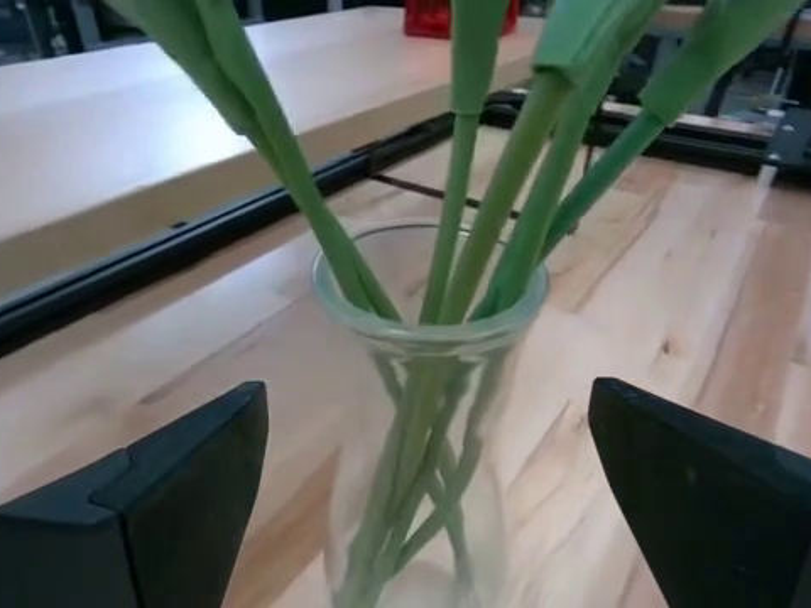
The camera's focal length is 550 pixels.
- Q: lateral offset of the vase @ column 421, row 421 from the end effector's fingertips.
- 0.2 centimeters to the left
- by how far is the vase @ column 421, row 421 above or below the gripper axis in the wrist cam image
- 0.6 centimeters down
